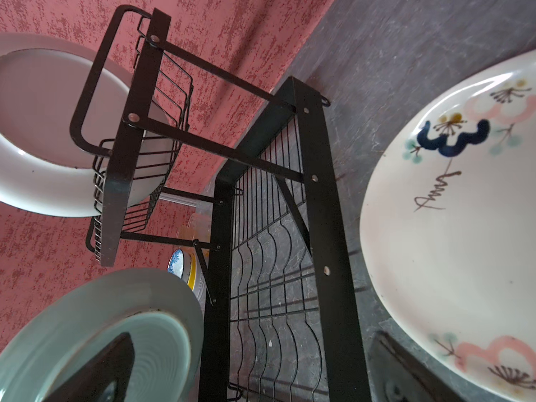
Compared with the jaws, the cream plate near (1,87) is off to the left.
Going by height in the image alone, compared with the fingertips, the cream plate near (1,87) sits higher.
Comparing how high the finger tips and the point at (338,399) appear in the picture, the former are higher.
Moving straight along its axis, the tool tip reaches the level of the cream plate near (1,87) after 17.7 centimeters.
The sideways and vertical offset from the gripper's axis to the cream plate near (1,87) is 21.5 centimeters left and 8.1 centimeters up.
